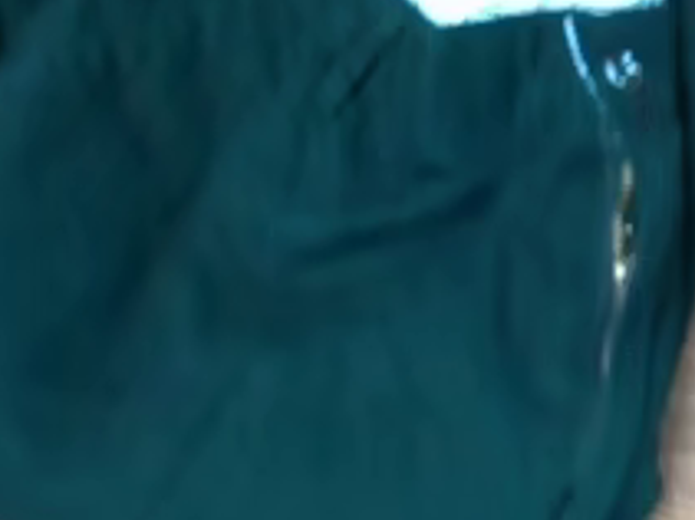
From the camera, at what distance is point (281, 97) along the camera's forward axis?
375mm

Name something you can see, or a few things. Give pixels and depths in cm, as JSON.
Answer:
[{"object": "thick waistband", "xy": [419, 64], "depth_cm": 35.0}, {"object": "plain black soft-fabric garment", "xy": [255, 297], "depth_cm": 34.4}]

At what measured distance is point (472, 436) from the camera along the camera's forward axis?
0.310 meters

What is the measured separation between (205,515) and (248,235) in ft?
0.300

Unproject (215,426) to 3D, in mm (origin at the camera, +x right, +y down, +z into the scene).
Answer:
(-37, 48, 321)

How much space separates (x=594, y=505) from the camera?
0.984 ft

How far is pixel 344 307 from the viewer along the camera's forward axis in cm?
33.6

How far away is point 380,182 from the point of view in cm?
35.3

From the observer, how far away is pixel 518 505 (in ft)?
0.995

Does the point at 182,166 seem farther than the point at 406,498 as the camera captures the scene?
Yes

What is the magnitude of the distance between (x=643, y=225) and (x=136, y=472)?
0.538 ft

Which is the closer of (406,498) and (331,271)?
(406,498)

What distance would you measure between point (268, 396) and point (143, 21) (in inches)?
5.19

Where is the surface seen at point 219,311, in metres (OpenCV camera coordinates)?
(-0.038, 0.015, 0.341)

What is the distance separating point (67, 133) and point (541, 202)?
0.149m

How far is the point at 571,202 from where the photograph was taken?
32.5 cm

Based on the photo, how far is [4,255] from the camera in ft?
1.084

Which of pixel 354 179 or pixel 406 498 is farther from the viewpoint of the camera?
pixel 354 179
